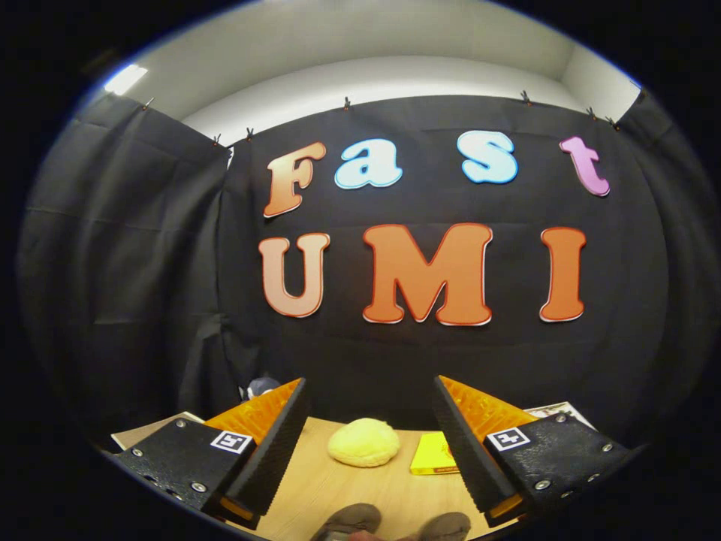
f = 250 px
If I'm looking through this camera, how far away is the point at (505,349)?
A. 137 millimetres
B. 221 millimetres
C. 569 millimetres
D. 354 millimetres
C.
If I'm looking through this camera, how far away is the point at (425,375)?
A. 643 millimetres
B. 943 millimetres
A.
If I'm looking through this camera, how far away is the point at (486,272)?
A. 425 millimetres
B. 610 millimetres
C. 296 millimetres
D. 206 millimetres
B.
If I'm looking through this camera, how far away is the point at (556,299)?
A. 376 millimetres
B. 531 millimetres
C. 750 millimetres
B.
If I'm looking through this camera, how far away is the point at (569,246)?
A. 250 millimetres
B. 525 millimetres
B.
